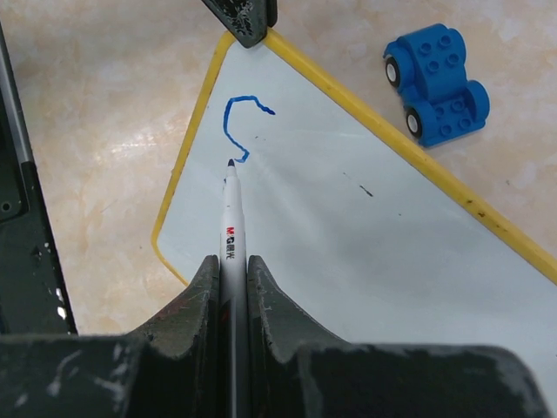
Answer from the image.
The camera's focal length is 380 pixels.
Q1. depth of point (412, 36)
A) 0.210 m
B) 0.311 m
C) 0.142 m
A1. B

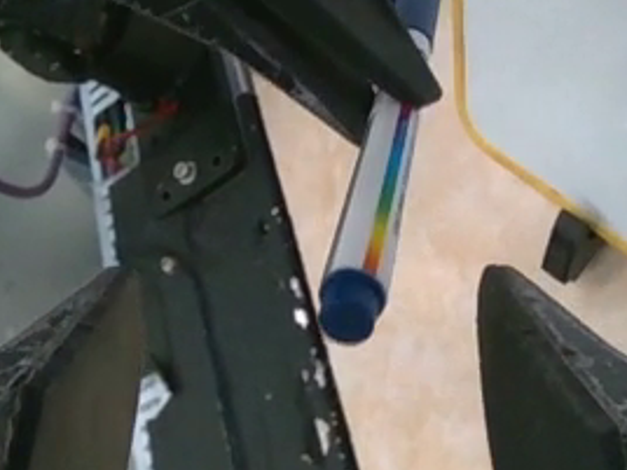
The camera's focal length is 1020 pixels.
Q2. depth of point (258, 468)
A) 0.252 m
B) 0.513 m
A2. B

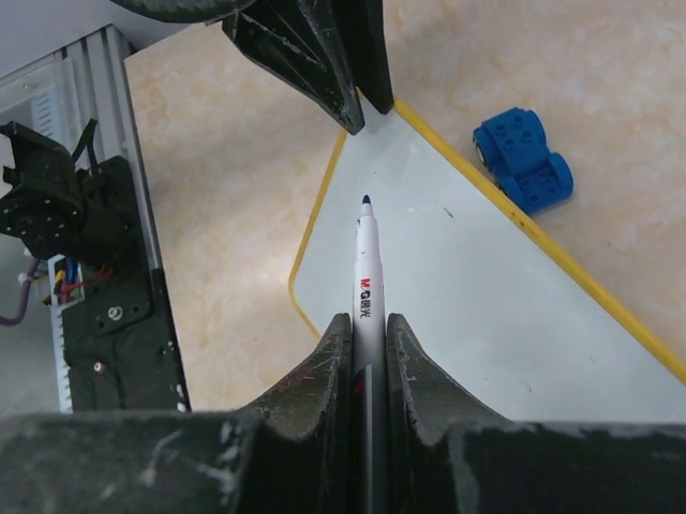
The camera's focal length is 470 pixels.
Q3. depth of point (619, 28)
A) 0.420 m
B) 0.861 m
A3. A

